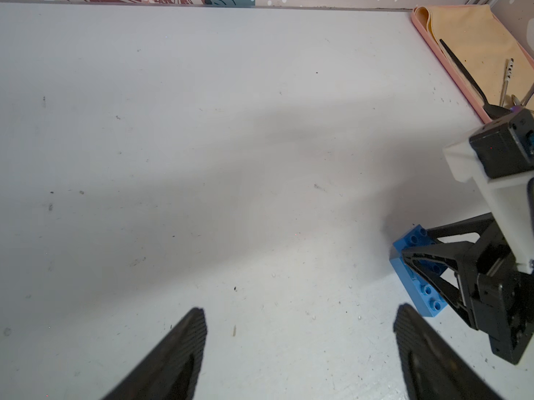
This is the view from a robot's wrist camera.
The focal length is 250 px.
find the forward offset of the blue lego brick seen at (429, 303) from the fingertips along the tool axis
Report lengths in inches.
3.9 inches
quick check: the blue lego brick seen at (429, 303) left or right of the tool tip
right
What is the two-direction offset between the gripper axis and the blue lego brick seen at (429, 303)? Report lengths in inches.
5.1 inches right, 4.9 inches down
